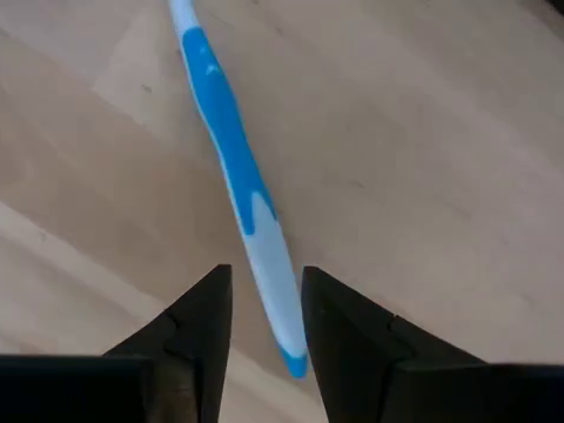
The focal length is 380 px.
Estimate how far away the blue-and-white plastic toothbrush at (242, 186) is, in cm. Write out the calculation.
Physical size ≈ 1.1 cm
Edge pixels: (229, 191), (264, 179)
Apparent size = √((264 - 229)² + (191 - 179)²) = 37 px
Depth = focal length × physical size / apparent size = 380 × 1.1 / 37 = 11.3 cm
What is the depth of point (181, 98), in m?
0.12
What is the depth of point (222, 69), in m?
0.11
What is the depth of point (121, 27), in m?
0.11
